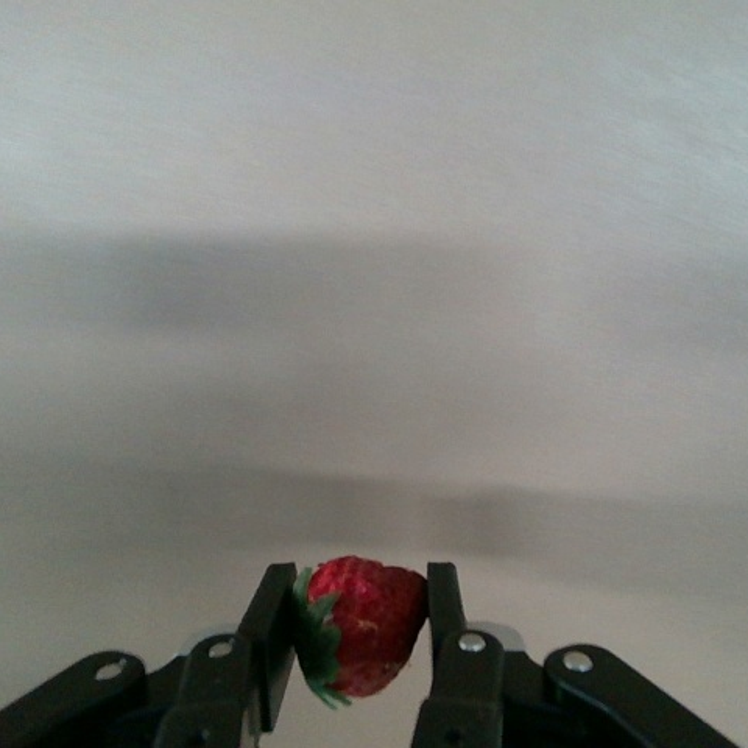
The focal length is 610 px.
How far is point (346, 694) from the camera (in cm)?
13.4
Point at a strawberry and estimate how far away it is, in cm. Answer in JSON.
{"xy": [360, 606], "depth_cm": 13.2}
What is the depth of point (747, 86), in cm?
16.7
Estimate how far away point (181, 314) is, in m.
0.208
